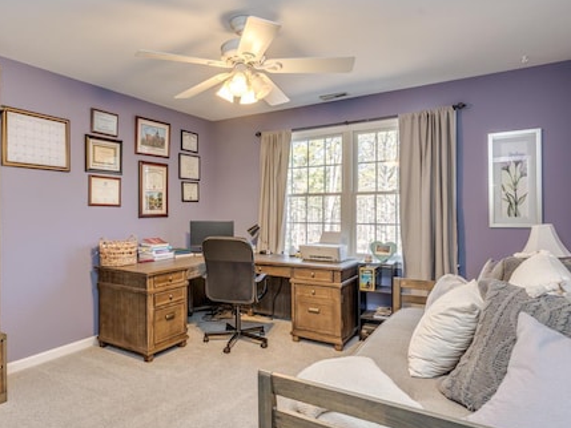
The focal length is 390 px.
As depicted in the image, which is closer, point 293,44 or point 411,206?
point 293,44

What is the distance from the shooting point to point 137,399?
2471 mm

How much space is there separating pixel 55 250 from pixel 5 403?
1245mm

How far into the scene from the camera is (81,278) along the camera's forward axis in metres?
3.36

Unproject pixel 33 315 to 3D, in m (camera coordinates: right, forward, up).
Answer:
(-2.06, 2.95, -0.84)

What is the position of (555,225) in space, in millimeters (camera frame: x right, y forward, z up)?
(2194, 3597, -95)

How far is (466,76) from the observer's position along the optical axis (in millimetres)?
3811

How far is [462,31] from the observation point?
2833 millimetres

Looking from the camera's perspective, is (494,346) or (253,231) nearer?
(494,346)

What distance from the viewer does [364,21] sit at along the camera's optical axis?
2579 mm

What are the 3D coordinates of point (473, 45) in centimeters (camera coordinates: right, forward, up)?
(134, 311, 123)

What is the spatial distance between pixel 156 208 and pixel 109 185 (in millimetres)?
660

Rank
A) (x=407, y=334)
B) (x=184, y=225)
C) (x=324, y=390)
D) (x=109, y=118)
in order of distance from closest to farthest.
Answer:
(x=324, y=390) < (x=407, y=334) < (x=109, y=118) < (x=184, y=225)

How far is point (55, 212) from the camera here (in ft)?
10.3

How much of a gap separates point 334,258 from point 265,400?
2.74 m

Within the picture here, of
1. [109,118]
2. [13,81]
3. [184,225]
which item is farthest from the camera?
[184,225]

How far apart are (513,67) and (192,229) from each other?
339 centimetres

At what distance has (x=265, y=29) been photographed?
2.04m

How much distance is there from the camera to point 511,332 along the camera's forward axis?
1484 mm

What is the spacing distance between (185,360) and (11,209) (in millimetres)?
1850

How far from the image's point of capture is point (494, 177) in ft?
12.4

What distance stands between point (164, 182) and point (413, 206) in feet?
8.60

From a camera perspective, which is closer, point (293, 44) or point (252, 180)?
point (293, 44)
